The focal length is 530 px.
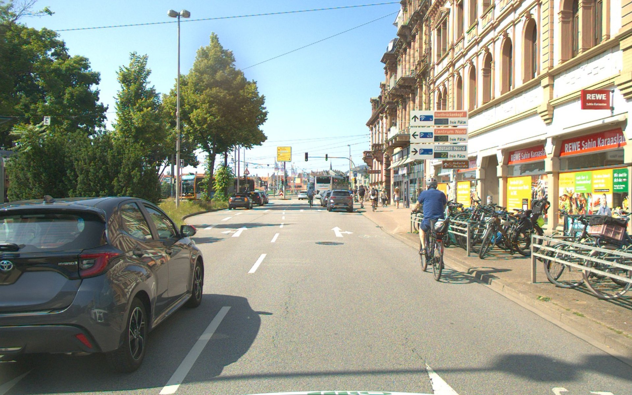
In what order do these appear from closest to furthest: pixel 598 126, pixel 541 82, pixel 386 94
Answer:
pixel 598 126 < pixel 541 82 < pixel 386 94

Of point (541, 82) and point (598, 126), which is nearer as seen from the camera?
point (598, 126)

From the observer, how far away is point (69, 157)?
16510mm

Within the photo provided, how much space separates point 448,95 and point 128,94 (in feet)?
59.0

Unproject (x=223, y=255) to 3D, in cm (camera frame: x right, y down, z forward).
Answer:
(-232, 137, 1255)

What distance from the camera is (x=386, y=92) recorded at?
53611 mm

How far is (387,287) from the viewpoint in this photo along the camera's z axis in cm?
841

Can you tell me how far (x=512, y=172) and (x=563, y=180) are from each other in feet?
14.8

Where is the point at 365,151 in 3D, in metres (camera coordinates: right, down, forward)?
(5.76, -5.30, 69.00)

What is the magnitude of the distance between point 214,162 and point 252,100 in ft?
19.2

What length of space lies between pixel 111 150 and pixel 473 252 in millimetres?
10717

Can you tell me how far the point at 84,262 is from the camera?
154 inches

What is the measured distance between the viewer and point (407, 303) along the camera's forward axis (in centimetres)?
714

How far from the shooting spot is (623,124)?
13956 millimetres

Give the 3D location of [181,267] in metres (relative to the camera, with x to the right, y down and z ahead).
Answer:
(-1.65, 0.82, 6.28)

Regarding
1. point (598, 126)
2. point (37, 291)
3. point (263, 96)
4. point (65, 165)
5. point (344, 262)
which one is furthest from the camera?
point (263, 96)

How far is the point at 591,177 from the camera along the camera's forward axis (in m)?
15.9

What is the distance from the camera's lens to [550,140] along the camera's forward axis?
18089 mm

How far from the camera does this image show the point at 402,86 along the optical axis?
4291 cm

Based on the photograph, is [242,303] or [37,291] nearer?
[37,291]

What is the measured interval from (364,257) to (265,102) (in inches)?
1362

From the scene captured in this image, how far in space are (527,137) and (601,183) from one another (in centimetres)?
502

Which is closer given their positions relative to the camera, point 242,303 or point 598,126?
point 242,303
